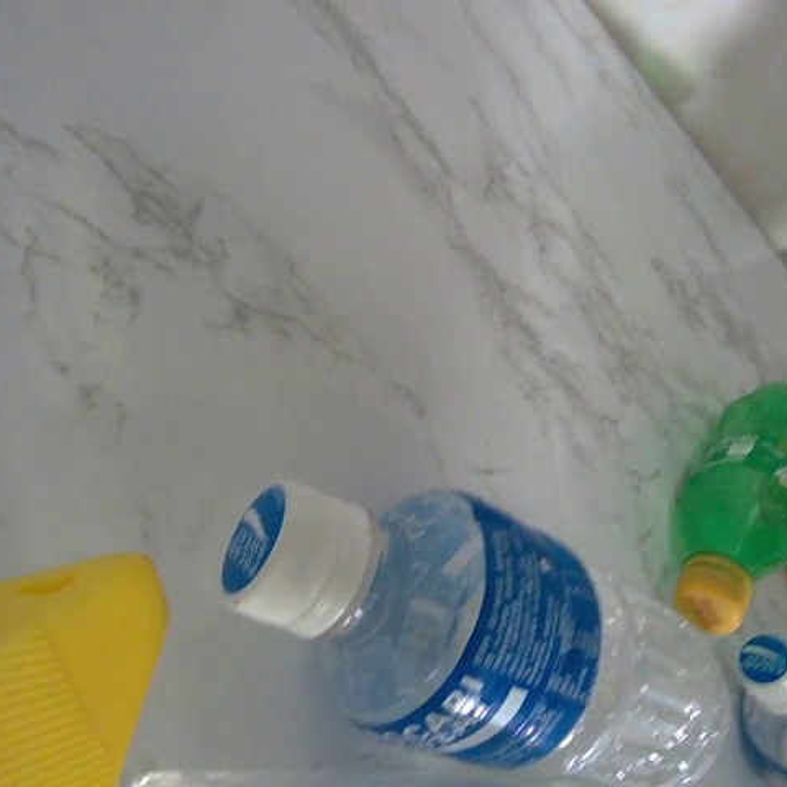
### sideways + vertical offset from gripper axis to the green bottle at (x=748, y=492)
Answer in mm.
Right by 123mm and down by 117mm.

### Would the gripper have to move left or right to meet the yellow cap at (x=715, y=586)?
Right.

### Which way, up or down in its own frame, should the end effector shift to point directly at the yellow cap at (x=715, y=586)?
Down.

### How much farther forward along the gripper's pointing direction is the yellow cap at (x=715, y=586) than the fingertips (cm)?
About 12.9cm.

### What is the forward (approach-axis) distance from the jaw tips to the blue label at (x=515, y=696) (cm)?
About 2.5cm.

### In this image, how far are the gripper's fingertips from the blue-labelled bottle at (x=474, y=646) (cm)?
About 5.1cm.

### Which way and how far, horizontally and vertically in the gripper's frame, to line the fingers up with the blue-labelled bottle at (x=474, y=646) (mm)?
Left by 2mm and down by 44mm.

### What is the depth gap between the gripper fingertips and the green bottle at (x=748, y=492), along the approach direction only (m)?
About 0.171m.

